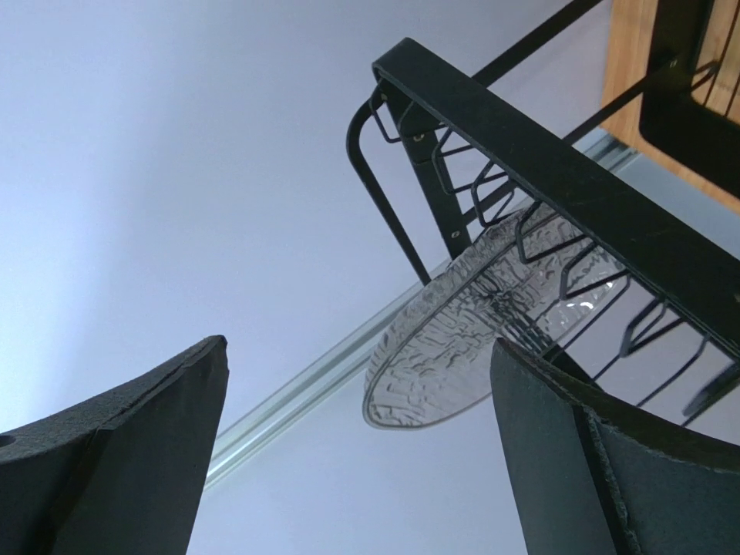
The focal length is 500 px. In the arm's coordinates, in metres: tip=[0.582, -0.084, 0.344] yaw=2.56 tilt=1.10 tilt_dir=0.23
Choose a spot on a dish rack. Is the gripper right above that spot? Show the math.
Dish rack: at (689, 299)
Going straight down, the gripper lands at: (549, 210)
Offset right in the image ≈ 0.033 m
Offset up in the image ≈ 0.029 m, after correcting for the viewing angle (in raw pixels, the point is below the landing spot)
Image right, in the arm's axes = (cos(yaw), sin(yaw)) = (cos(2.56), sin(2.56)) = (-0.836, 0.549)
Image up, in the arm's axes = (-sin(yaw), cos(yaw)) = (-0.549, -0.836)
Move = offset right * image right + offset up * image up = 0.033 * (-0.836, 0.549) + 0.029 * (-0.549, -0.836) = (-0.044, -0.006) m
Target = tip + move = (0.582, -0.084) + (-0.044, -0.006) = (0.538, -0.090) m
Distance to move = sqrt((-0.044)^2 + (-0.006)^2) = 0.044 m
Lined up (within 0.02 m)? 0.044 >= 0.02, so no
